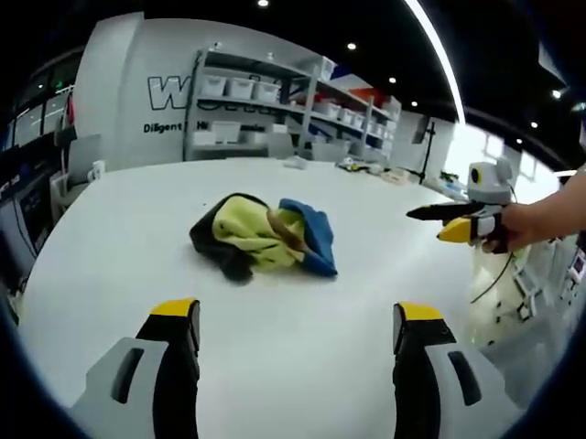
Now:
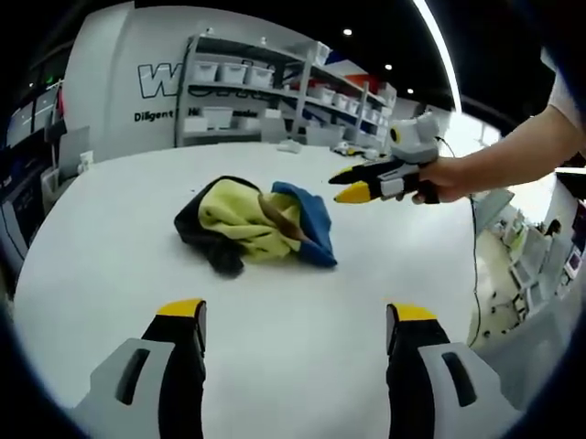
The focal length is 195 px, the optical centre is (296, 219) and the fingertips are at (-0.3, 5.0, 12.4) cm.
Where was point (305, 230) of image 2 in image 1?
[308, 243]
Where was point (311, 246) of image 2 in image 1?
[314, 257]
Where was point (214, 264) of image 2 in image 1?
[226, 273]
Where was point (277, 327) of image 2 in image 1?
[282, 328]
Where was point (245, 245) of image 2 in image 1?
[255, 256]
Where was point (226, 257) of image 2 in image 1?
[237, 266]
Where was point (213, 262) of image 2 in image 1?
[225, 271]
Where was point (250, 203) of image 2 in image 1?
[259, 218]
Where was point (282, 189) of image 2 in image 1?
[289, 205]
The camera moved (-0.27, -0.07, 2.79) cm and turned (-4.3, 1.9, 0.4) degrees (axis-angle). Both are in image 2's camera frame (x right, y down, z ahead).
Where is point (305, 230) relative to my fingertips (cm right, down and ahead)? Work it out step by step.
Same point in image 1: (308, 243)
Lens distortion: small
Without the rotation = (308, 243) rotated by (4.3, -1.9, -0.4) degrees = (302, 228)
Disparity in x = 302 - 305 = -3 px, too small to triangulate
Estimated depth: about 29.7 cm
Right of the camera = (x - centre x) * depth / focal length = (305 - 296) * 29.7 / 195 = 1.4 cm
Down from the camera = (y - centre y) * depth / focal length = (230 - 219) * 29.7 / 195 = 1.7 cm
From the fingertips = (right, down, depth) - fingertips = (1.4, 1.7, 29.7) - (-0.3, 5.0, 12.4) = (1.7, -3.3, 17.3) cm
Between the fingers? no
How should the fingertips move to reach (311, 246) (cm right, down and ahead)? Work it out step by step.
Same point in image 1: (314, 257)
Lens distortion: small
Without the rotation = (314, 257) rotated by (4.3, -1.9, -0.4) degrees = (308, 242)
Disparity in y = 242 - 246 = -4 px, too small to triangulate
Estimated depth: about 25.7 cm
Right of the camera = (x - centre x) * depth / focal length = (311 - 296) * 25.7 / 195 = 2.0 cm
Down from the camera = (y - centre y) * depth / focal length = (246 - 219) * 25.7 / 195 = 3.6 cm
From the fingertips = (right, down, depth) - fingertips = (2.0, 3.6, 25.7) - (-0.3, 5.0, 12.4) = (2.3, -1.4, 13.3) cm
Between the fingers? no
